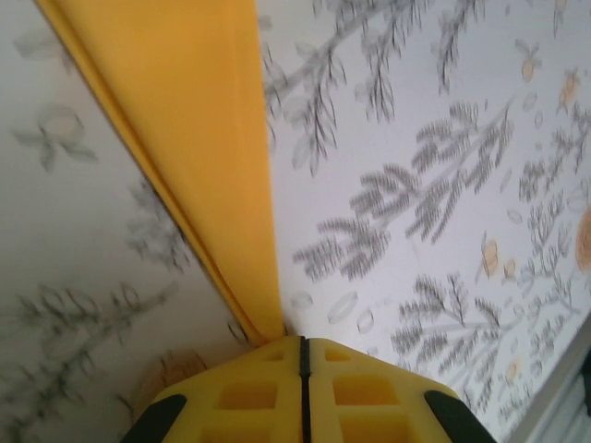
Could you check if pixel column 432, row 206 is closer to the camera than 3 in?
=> no
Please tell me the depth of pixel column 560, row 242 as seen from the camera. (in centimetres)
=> 18.1 cm
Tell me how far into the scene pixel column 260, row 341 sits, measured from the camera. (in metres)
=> 0.088 m
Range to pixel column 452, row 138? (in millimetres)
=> 120 mm
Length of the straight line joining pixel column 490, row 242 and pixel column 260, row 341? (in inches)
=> 4.1 in
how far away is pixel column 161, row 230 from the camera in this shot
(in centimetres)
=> 7.2 cm
